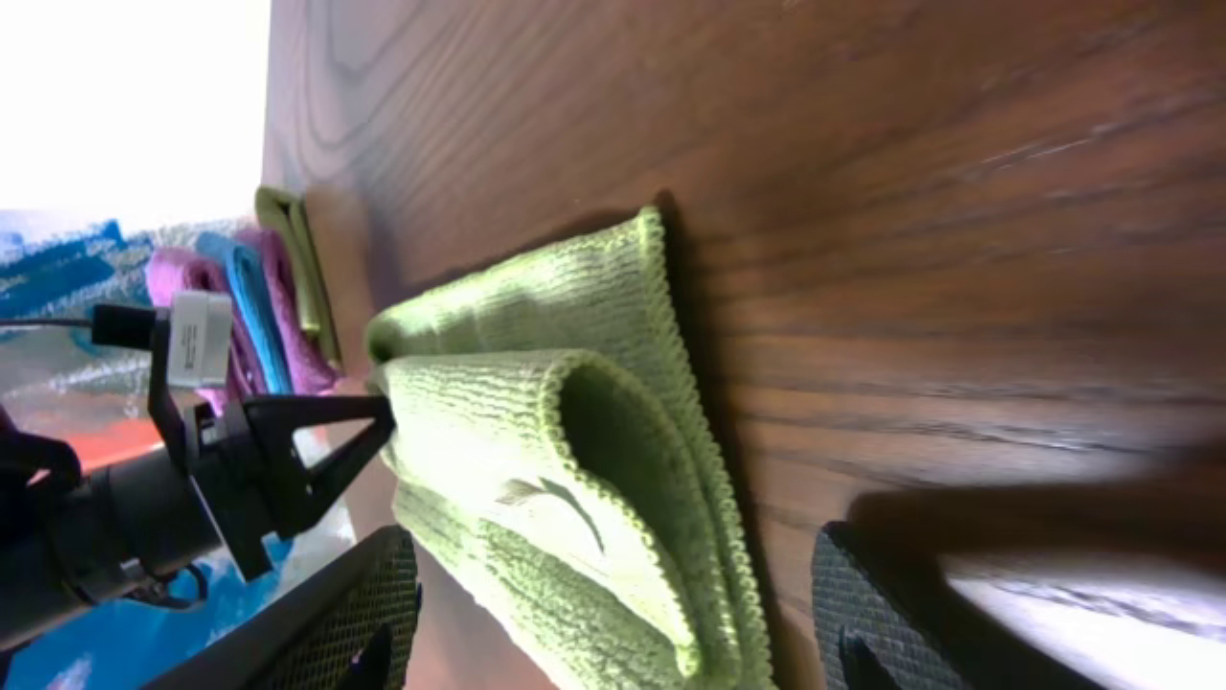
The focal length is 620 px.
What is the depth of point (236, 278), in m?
0.505
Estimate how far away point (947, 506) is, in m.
0.074
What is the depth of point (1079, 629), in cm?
6.4
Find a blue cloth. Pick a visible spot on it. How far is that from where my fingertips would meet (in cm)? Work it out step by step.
Where the fingertips would meet: at (605, 570), depth ≈ 9.5 cm
Blue cloth: at (219, 248), depth ≈ 52.1 cm
Forward = object depth − fingertip depth = 52.1 − 9.5 = 42.6 cm
Right of the fingertips ≈ -32.7 cm
Down from the fingertips ≈ -11.4 cm
Straight-line distance = √(forward² + right² + down²) = √(42.6² + (-32.7)² + (-11.4)²) = 54.9 cm
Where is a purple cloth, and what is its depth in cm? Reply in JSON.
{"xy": [313, 376], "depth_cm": 54.4}
